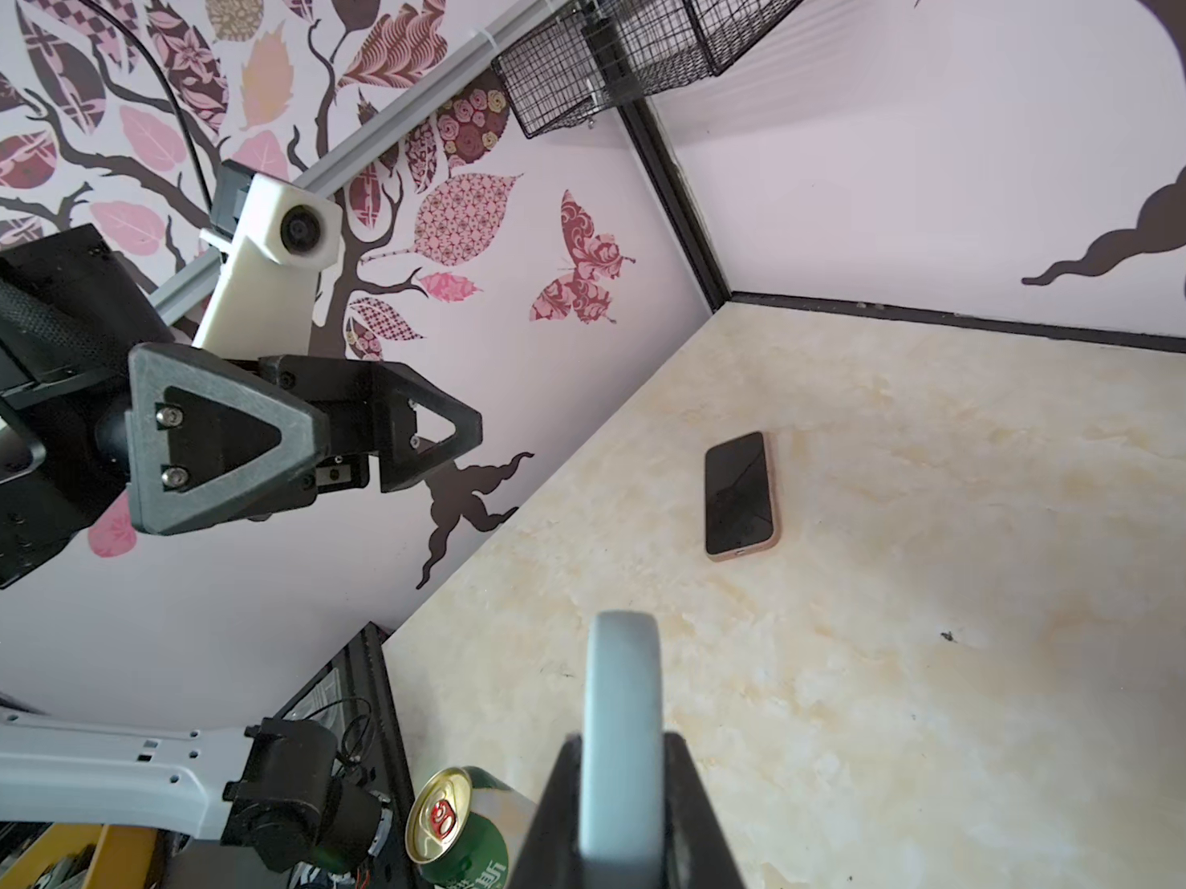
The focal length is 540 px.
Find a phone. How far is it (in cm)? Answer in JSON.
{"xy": [738, 476], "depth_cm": 57.7}
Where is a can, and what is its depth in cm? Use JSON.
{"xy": [471, 817], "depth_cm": 34.6}
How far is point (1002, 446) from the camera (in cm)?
45.0
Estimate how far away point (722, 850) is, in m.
0.063
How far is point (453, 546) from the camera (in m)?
0.836
